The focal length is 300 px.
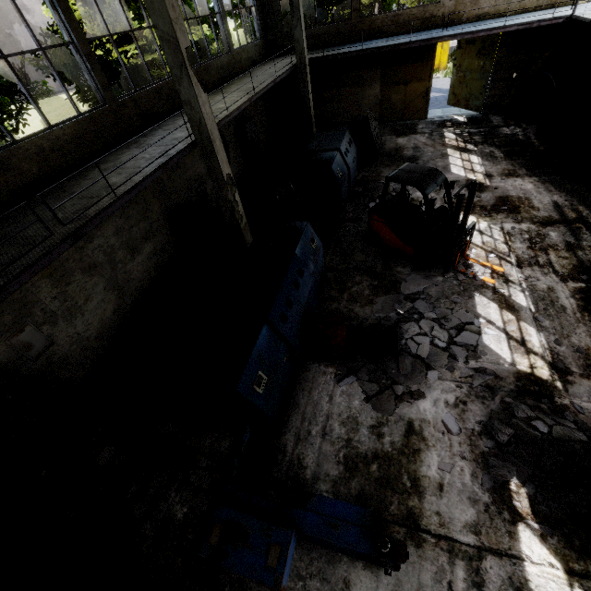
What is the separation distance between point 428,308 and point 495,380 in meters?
2.21

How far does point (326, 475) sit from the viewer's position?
5391 mm

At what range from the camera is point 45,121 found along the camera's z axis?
6.67 meters

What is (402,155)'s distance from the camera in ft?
47.5

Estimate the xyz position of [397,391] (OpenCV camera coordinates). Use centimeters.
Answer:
(216, 203, 627)

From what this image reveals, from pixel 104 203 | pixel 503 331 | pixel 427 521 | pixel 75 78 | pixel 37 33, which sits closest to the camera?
pixel 427 521

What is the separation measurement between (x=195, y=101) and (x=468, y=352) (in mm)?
8542

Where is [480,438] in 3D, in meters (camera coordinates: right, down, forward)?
(3.39, 2.61, 5.41)

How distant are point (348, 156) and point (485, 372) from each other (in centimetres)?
959

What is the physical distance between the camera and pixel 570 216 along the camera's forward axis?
9305 mm

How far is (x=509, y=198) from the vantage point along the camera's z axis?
10.5 meters

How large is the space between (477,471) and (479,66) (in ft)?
64.9

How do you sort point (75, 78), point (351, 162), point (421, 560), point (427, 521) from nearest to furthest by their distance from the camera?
point (421, 560) < point (427, 521) < point (351, 162) < point (75, 78)

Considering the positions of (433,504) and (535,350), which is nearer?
(433,504)

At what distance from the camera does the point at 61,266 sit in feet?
23.5

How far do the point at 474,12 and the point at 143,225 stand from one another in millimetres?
17685

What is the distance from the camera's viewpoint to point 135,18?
14852 mm

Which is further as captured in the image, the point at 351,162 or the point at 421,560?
the point at 351,162

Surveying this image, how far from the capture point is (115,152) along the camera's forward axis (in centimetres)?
793

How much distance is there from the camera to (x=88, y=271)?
7.79 meters

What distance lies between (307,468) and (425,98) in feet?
64.5

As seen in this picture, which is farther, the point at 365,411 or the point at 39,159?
the point at 39,159

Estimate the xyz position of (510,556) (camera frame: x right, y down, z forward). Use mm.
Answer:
(3116, 3786, 4289)
